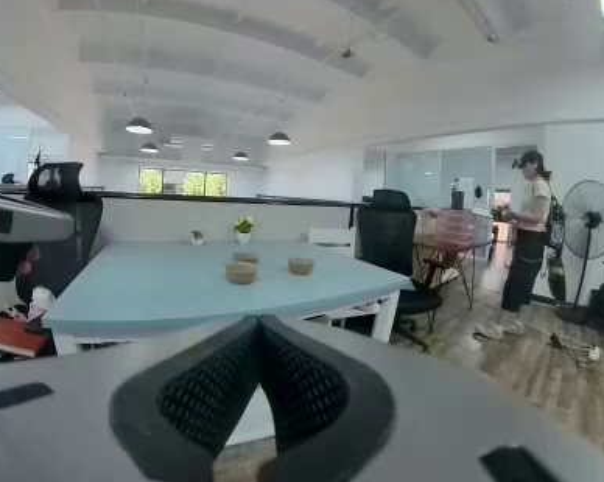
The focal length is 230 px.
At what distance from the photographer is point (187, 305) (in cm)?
56.7

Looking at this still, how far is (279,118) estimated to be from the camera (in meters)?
5.911

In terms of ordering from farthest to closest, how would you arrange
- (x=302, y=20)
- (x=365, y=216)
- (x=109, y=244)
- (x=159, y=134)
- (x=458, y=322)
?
(x=159, y=134) → (x=302, y=20) → (x=458, y=322) → (x=365, y=216) → (x=109, y=244)

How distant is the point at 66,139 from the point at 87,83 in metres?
1.362

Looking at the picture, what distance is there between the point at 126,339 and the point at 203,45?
4.784 m

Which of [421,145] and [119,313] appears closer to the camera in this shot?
[119,313]

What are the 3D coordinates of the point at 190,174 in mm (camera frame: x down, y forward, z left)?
(-1787, 5795, 3056)

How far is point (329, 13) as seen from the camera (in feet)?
7.925

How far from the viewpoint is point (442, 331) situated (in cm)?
195.6

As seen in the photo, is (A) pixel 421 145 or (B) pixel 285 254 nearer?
(B) pixel 285 254

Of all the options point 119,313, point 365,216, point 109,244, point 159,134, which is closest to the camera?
point 119,313

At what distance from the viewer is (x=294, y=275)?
2.991 ft

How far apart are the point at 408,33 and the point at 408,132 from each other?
1616 millimetres

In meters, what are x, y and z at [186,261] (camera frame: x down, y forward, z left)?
(0.098, 0.902, 0.475)

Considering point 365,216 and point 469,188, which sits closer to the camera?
point 365,216

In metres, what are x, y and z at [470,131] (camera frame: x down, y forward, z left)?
(-1.457, 2.852, -2.493)

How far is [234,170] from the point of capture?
20.819ft

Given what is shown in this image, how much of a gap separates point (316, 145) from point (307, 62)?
2047 millimetres

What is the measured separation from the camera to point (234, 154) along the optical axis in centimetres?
613.8

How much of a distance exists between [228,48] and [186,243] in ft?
13.526

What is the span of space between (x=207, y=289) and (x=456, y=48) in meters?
4.585

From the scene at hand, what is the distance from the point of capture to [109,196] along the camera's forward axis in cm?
94.7

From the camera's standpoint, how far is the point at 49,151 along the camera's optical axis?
295.7cm
